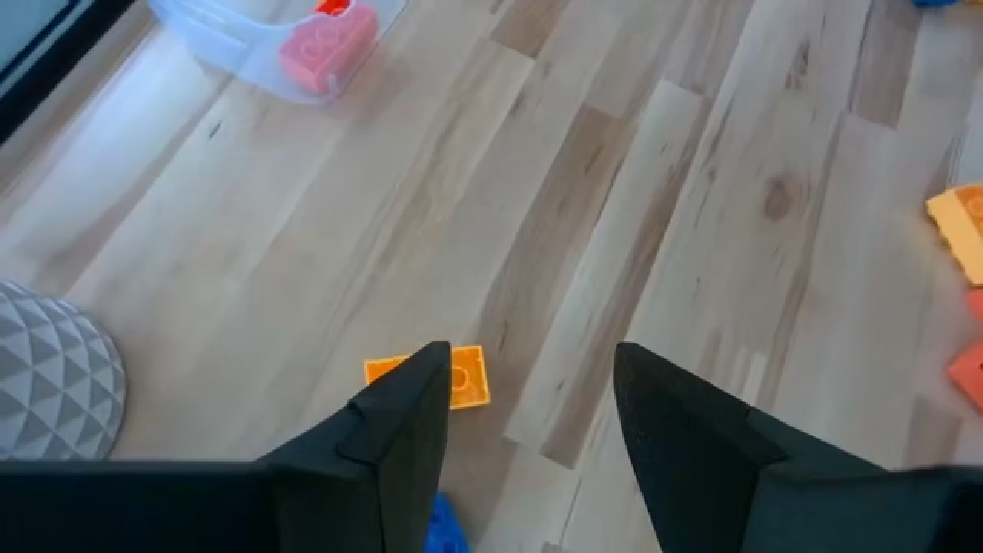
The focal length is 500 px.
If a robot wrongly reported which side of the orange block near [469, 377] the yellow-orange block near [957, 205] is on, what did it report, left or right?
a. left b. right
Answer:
a
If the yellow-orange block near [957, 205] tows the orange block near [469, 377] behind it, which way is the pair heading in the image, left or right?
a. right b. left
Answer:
a
